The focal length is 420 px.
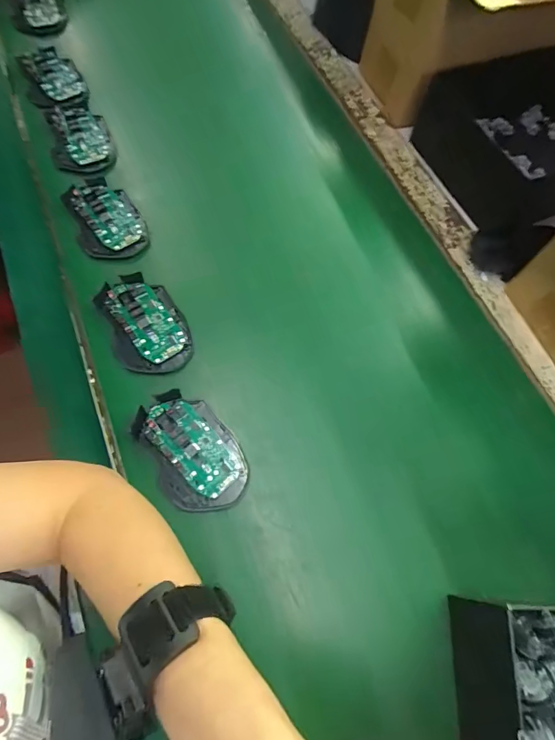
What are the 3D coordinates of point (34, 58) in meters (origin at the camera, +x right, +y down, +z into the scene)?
(-0.393, -0.504, 0.679)

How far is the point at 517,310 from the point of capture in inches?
18.25

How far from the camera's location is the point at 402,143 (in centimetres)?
57.3

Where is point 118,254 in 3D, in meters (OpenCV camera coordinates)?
(-0.182, -0.133, 0.482)

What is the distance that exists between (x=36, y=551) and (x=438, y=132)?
691mm

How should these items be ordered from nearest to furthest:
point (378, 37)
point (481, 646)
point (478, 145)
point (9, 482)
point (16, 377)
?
point (9, 482), point (481, 646), point (378, 37), point (478, 145), point (16, 377)

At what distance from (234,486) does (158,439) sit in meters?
0.081

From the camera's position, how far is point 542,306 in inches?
17.04

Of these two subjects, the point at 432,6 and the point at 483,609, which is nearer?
the point at 483,609

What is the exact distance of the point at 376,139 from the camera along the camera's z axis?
0.577m

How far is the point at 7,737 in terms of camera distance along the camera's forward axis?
20.8 centimetres

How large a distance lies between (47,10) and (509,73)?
790 millimetres

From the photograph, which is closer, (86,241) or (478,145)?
(86,241)

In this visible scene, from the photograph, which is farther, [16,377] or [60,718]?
[16,377]

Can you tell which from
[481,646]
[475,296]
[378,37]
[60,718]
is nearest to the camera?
[60,718]

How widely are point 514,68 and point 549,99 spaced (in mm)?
91

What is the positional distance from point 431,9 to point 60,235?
51.0cm

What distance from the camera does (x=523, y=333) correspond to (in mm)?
451

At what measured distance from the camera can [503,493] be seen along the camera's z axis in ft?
1.601

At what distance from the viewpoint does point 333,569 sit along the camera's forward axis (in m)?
0.590

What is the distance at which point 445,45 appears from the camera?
1.612 ft

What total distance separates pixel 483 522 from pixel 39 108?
841 mm

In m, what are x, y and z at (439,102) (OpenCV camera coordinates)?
(0.218, -0.360, 0.565)
